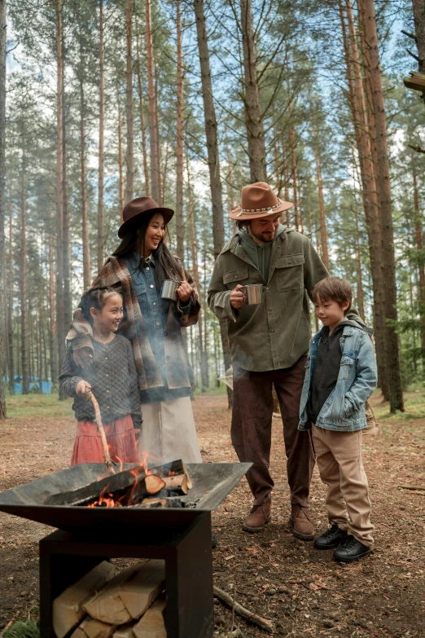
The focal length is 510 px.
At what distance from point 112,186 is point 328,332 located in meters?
20.1

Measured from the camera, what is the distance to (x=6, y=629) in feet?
7.04

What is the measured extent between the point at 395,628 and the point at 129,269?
2.36m

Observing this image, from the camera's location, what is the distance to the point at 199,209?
24938mm

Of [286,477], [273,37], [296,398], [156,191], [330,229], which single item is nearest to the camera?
[296,398]

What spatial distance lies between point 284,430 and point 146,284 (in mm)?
1343

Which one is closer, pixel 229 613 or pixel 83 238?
pixel 229 613

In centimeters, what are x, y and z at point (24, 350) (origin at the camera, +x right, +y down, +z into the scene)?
(-838, 142, 2259)

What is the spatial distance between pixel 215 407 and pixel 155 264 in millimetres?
11757

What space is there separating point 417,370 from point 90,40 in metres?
14.4

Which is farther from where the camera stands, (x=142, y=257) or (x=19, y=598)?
(x=142, y=257)

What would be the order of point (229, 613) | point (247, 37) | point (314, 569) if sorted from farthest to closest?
1. point (247, 37)
2. point (314, 569)
3. point (229, 613)

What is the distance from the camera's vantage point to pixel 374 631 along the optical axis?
2.21m

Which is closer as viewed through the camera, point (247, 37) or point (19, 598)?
point (19, 598)

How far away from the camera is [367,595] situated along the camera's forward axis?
2527mm

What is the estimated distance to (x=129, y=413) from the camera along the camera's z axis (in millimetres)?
2949

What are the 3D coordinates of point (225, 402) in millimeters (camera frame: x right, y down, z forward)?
(445, 2753, 16766)

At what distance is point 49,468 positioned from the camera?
5.89m

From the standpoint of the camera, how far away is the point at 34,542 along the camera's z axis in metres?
3.39

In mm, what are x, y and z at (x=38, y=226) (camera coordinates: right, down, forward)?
(-8688, -4639, 25281)

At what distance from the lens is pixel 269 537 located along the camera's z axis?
3.31 m

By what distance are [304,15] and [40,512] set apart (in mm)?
11267

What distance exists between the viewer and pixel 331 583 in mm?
2660
